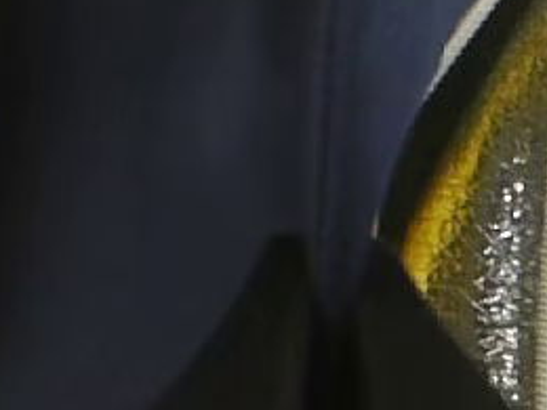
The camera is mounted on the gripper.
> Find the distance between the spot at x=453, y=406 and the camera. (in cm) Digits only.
8.5
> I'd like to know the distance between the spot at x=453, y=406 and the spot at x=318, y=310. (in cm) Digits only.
2.4
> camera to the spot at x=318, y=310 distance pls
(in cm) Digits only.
10.6
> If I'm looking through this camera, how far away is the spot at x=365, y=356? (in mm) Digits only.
95
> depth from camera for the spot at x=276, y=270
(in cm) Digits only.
11.2
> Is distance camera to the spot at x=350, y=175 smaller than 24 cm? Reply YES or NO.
YES
